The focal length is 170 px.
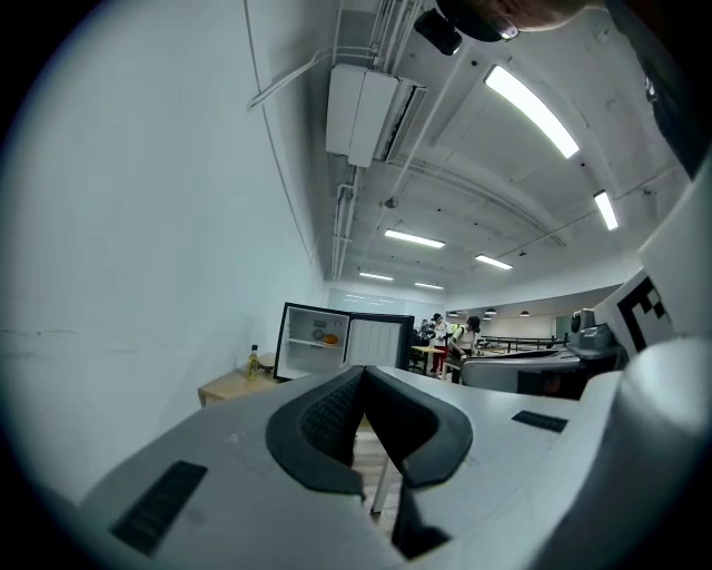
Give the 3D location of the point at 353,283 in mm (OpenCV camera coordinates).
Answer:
(-117, -28, 4449)

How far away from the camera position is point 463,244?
12.112 ft

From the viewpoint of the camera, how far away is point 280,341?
88.8 centimetres

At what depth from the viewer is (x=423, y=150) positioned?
170.1 centimetres

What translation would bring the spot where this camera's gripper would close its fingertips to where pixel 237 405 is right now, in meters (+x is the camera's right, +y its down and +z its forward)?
(-0.058, -0.003, -0.058)

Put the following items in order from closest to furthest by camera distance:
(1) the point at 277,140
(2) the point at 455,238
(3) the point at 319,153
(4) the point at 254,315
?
(1) the point at 277,140
(4) the point at 254,315
(3) the point at 319,153
(2) the point at 455,238

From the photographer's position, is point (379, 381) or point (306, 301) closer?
point (379, 381)

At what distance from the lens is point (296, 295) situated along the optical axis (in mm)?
2219

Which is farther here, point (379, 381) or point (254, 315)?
point (254, 315)

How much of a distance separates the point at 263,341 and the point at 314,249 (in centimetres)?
192.3

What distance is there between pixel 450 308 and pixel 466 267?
1.425 metres

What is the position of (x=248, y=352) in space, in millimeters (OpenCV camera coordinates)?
(-786, 492, 1040)

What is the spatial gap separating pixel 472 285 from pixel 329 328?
16.328 ft

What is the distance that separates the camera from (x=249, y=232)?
86.2 cm

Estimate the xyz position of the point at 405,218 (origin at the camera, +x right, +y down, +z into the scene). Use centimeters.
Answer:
(99.5, -136.7, 328.8)

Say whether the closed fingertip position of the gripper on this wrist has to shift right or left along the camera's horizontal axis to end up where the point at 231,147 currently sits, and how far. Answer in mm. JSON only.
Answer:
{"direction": "left", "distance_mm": 550}

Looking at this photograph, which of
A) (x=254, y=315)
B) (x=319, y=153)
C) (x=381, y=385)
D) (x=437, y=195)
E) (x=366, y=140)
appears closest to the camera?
(x=381, y=385)

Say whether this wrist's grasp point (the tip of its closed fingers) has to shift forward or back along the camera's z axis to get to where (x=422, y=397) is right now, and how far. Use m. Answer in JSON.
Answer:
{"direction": "back", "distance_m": 0.047}

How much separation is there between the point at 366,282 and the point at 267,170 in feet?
12.291

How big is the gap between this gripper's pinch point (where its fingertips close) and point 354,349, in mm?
769

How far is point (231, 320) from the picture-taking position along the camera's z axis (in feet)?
2.679

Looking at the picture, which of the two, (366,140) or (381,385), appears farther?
(366,140)

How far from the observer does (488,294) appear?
417.8 centimetres

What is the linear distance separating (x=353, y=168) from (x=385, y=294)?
318.1cm

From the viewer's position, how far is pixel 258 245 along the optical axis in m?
1.005

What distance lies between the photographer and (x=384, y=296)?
4349 mm

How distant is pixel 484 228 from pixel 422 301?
2323 mm
